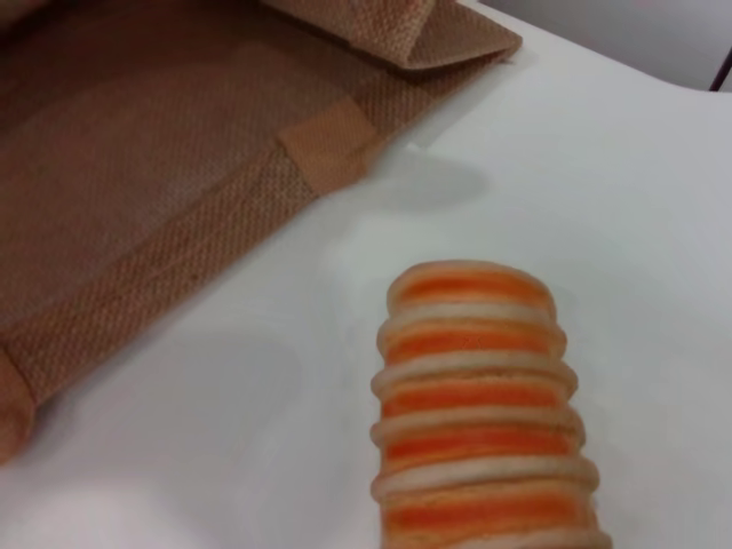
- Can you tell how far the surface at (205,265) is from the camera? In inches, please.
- About 9.7 in
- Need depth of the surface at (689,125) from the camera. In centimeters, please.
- About 28.6 cm
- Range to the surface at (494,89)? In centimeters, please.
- About 29.6 cm
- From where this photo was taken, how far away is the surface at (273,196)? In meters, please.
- About 0.261 m
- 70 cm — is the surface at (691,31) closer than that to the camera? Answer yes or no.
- Yes
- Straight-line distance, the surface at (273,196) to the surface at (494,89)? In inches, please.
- About 4.2 in
